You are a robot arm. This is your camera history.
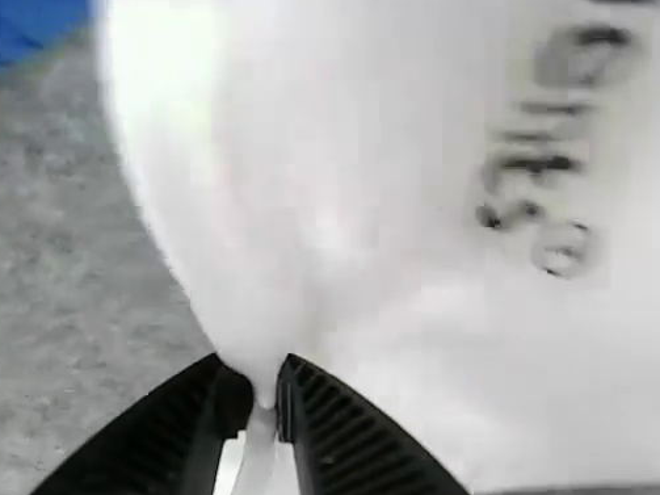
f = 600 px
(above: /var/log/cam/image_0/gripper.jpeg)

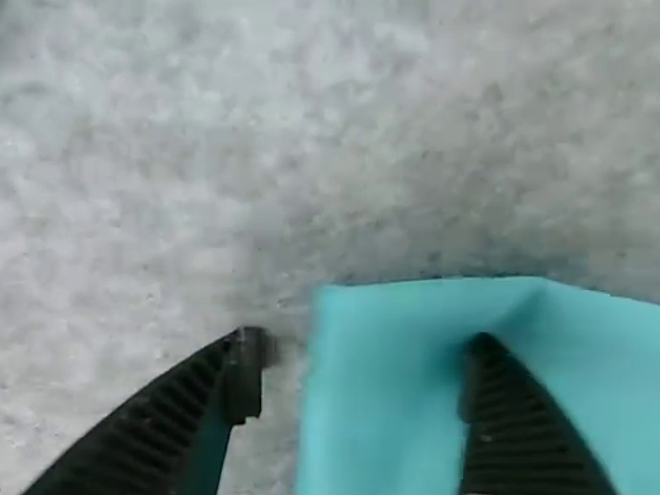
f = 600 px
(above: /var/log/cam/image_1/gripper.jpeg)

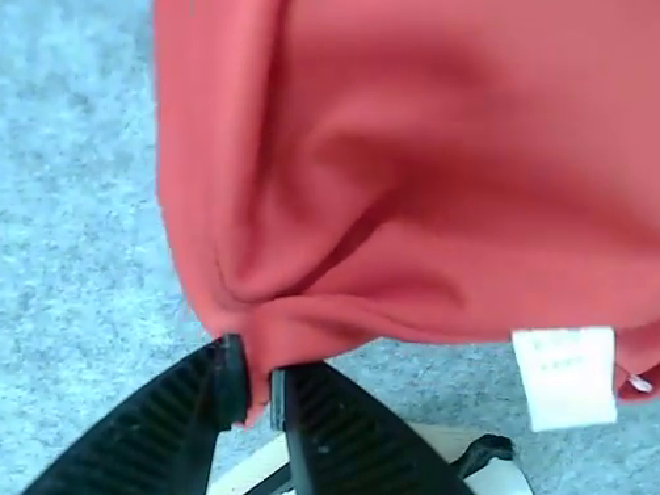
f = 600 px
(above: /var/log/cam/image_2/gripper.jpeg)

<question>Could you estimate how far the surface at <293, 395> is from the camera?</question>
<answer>The surface at <293, 395> has a depth from the camera of 0.112 m.</answer>
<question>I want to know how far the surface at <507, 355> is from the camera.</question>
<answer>In camera coordinates, the surface at <507, 355> has a depth of 0.187 m.</answer>
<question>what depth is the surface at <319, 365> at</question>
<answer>The image puts the surface at <319, 365> at a depth of 0.122 m.</answer>
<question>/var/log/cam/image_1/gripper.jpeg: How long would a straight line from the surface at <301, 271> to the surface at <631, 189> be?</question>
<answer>The actual distance between the surface at <301, 271> and the surface at <631, 189> is close to 0.060 m.</answer>
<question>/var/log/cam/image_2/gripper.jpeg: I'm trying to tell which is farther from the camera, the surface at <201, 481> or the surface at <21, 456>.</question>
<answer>Of the surface at <201, 481> and the surface at <21, 456>, the camera is farther from the surface at <21, 456>.</answer>
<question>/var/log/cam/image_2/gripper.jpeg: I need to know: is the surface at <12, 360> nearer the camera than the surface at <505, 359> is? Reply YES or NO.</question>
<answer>YES.</answer>
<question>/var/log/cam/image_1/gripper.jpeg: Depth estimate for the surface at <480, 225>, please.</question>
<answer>The camera sees the surface at <480, 225> at a depth of 0.110 m.</answer>
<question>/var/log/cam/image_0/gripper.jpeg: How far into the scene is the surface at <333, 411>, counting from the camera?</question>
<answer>Seen from the camera, the surface at <333, 411> lies at a depth of 0.103 m.</answer>
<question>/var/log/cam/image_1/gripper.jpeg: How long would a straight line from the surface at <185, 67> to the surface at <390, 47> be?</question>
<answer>The 3D distance between the surface at <185, 67> and the surface at <390, 47> comes to 0.033 m.</answer>
